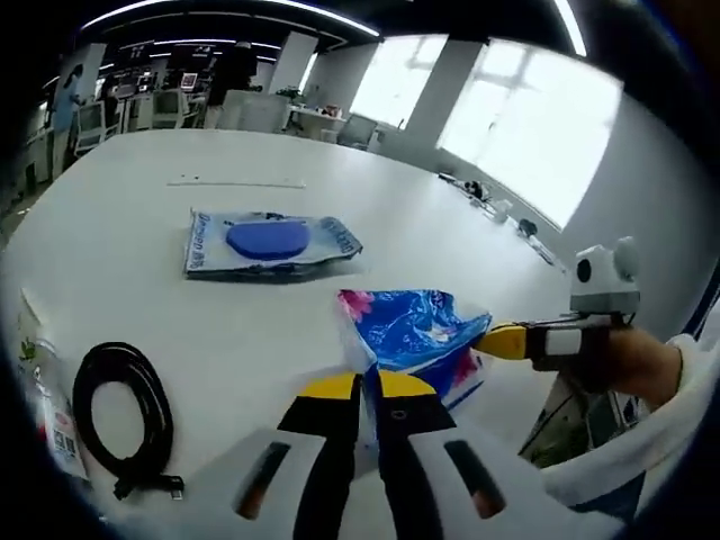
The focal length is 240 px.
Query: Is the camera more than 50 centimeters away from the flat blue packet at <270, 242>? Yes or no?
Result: no
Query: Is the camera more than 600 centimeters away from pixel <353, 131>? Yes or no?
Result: no
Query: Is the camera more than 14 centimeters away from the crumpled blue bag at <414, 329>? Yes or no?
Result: yes
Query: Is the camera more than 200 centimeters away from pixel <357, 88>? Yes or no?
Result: yes
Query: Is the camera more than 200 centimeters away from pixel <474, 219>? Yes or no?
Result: no
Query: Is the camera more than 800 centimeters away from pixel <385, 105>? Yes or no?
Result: no
